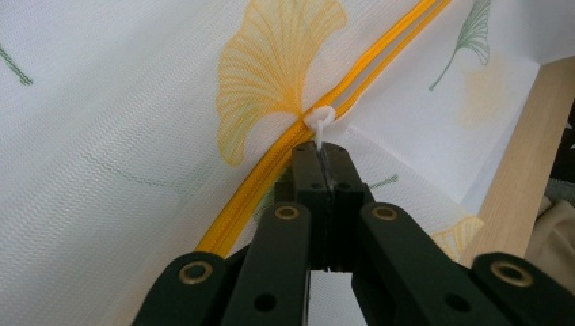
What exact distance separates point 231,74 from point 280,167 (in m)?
0.036

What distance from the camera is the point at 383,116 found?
14.6cm

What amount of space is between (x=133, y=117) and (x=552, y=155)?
0.946 ft

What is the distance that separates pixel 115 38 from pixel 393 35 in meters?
0.122

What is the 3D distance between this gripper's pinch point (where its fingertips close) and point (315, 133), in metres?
0.013

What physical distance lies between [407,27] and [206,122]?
0.396ft

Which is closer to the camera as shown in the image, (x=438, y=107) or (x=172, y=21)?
(x=172, y=21)

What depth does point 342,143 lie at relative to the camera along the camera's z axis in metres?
0.122

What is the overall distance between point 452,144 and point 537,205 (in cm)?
10.8

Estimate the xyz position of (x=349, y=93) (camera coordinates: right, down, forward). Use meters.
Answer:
(0.027, -0.030, 0.128)

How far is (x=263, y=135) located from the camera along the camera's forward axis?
0.104m

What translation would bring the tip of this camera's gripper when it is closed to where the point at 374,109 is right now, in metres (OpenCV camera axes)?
(0.033, -0.028, 0.033)

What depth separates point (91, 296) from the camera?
0.299 ft

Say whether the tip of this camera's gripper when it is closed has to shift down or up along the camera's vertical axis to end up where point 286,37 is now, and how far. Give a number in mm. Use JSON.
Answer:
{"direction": "up", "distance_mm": 52}

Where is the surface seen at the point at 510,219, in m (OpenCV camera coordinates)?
(0.147, 0.037, 0.193)

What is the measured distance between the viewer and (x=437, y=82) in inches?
6.36

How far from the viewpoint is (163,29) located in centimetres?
10.6

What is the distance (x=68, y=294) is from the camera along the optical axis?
88mm

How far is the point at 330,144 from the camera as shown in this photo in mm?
107

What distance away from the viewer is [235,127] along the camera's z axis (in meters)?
0.099

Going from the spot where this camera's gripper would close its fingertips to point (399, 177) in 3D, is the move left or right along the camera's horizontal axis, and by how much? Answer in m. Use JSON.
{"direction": "right", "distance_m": 0.045}

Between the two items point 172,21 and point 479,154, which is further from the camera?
point 479,154

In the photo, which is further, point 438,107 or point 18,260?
point 438,107

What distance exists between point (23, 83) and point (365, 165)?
0.123 metres

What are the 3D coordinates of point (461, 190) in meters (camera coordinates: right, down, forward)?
(0.095, 0.015, 0.160)
